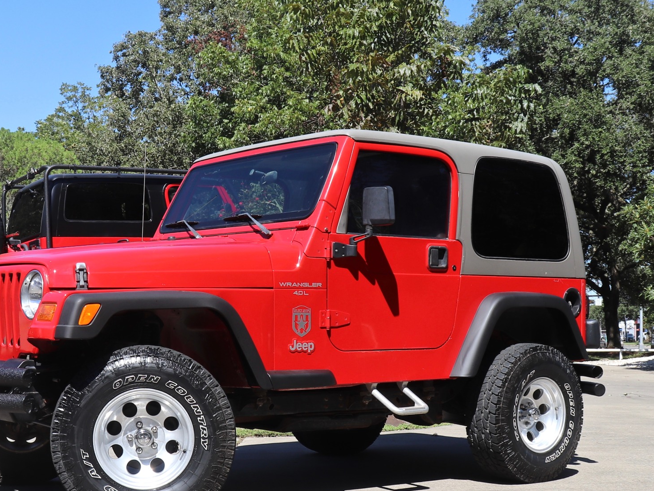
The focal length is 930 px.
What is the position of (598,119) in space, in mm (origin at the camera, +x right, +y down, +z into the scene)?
(9499, -4387, 32570)

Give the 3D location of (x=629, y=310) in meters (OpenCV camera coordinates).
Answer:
(25.24, 5.39, 77.66)

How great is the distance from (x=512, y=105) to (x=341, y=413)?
398 inches

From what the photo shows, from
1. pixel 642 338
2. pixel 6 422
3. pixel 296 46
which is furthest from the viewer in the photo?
pixel 642 338

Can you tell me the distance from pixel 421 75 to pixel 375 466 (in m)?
7.97

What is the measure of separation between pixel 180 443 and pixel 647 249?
20.3m

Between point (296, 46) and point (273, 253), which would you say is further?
point (296, 46)

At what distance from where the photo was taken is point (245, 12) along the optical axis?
3389 centimetres

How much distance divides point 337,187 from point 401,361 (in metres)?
1.17

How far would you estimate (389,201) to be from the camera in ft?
17.9

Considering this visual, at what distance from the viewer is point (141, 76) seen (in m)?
44.8

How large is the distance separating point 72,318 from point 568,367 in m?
3.71

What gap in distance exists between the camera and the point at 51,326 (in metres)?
4.63

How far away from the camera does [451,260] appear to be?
6.20m

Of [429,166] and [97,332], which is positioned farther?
[429,166]

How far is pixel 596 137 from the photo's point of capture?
32250 millimetres

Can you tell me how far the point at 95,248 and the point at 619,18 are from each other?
31915 millimetres

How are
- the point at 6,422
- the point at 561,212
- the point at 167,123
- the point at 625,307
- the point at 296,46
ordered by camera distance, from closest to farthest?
the point at 6,422 < the point at 561,212 < the point at 296,46 < the point at 167,123 < the point at 625,307

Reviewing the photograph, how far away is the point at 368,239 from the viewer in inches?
226

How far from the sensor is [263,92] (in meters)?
21.6

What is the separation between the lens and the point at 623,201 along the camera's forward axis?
3466cm

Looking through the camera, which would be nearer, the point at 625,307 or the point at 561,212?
the point at 561,212

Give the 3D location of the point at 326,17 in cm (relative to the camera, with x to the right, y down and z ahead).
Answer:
(0, -353, 1440)
